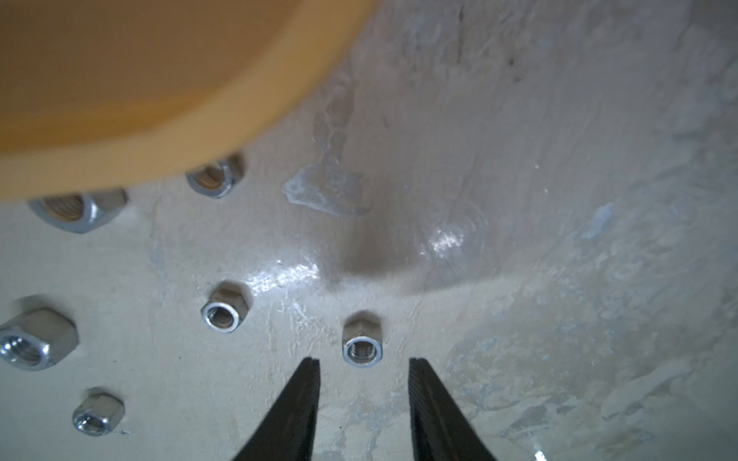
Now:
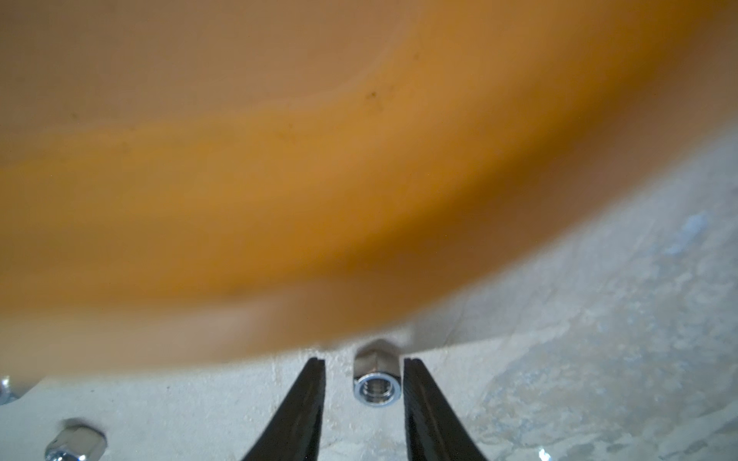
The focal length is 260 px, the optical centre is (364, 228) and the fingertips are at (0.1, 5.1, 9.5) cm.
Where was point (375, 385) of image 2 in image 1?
[361, 349]
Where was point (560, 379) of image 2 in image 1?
[511, 346]
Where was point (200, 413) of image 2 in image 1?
[207, 380]
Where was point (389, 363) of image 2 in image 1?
[374, 332]
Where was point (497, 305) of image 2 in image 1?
[453, 282]
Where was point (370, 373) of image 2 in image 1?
[356, 337]
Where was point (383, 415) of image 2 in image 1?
[364, 380]
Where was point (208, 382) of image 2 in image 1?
[214, 352]
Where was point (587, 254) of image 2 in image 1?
[521, 238]
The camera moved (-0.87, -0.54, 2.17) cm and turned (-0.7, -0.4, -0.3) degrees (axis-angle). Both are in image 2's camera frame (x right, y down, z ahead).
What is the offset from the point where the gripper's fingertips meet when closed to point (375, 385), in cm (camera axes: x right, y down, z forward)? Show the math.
Same point in image 1: (361, 349)
Lens distortion: small
Without the rotation = (361, 349) rotated by (0.7, 0.4, 0.3) degrees = (362, 345)
Parallax in y = 345 - 385 = -40 px
Pixels from centre = 345 - 228 = 117 px
Depth = (focal length × move down - pixels from centre × move ahead) / parallax = (260 × (-0.54) - 117 × 2.17) / (-40) = (-140.4 - 253.89) / (-40) = -394.29 / (-40) = 9.9 cm
Right of the camera ≈ 0.4 cm
Down from the camera ≈ 5.6 cm
From the fingertips = (right, down, depth) - fingertips = (0.4, 5.6, 9.9) - (0.1, 5.1, 9.5) = (0.3, 0.5, 0.4) cm
Between the fingers? yes
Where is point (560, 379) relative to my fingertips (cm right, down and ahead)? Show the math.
Same point in image 1: (511, 346)
Lens distortion: small
Without the rotation = (511, 346) rotated by (0.7, 0.4, 0.3) degrees = (512, 343)
Parallax in x = 512 - 560 = -48 px
Pixels from centre = 512 - 364 = 148 px
Depth = (focal length × move right - pixels from centre × move ahead) / parallax = (260 × (-0.87) - 148 × 2.17) / (-48) = (-226.2 - 321.16) / (-48) = -547.36 / (-48) = 11.4 cm
Right of the camera ≈ 8.7 cm
Down from the camera ≈ 6.2 cm
From the fingertips = (right, down, depth) - fingertips = (8.7, 6.2, 11.4) - (0.1, 5.1, 9.5) = (8.6, 1.1, 1.9) cm
Between the fingers? no
